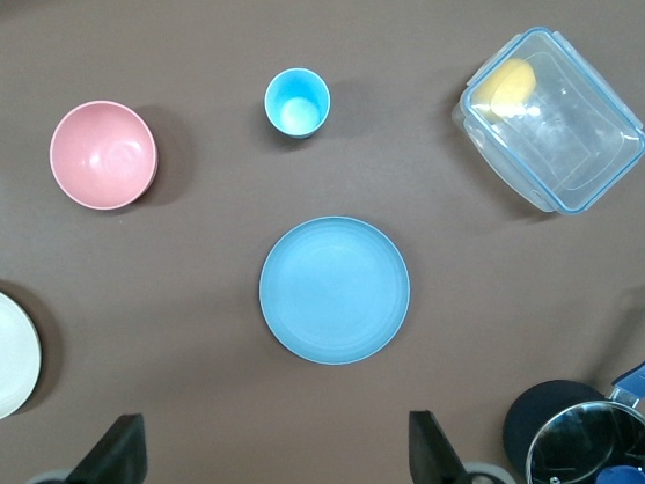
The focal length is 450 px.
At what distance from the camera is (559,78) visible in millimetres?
534

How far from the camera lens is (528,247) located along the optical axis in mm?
609

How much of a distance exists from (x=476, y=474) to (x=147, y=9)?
0.65 m

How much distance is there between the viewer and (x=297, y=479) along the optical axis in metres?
0.62

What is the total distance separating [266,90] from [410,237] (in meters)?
0.27

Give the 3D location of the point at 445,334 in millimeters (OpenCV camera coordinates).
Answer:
(168, 126, 614)

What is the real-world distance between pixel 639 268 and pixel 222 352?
577 millimetres

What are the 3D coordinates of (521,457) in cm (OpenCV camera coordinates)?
(25.2, 27.3, 56.2)

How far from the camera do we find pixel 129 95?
1.941 feet

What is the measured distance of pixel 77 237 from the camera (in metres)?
0.60

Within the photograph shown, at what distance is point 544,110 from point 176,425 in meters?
0.63

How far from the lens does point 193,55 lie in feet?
1.93

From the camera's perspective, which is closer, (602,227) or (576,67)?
(576,67)

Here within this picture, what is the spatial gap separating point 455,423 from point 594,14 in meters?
0.57

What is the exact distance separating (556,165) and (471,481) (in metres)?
0.52

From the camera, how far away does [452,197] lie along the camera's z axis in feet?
1.99

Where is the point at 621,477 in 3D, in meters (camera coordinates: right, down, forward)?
(0.358, 0.283, 0.536)

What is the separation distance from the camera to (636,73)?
59.5cm

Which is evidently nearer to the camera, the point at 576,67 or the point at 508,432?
the point at 576,67

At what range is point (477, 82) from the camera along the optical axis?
0.52m

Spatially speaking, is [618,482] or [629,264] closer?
[618,482]
